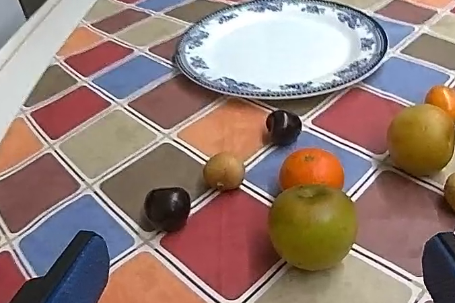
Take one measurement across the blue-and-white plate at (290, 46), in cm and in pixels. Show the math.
Actual size ~ 21.5 cm
Opposite edges: (177, 48), (387, 48)
Size in the image = 387 - 177 = 210 px
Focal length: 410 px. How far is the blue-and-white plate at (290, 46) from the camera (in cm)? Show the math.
Distance = focal length * actual size / size in the image = 410 * 21.5 / 210 = 42.0 cm
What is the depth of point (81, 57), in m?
0.458
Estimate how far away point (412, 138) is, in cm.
25.7
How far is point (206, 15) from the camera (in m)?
0.517
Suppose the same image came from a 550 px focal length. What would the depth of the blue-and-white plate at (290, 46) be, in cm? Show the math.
Distance = focal length * actual size / size in the image = 550 * 21.5 / 210 = 56.3 cm
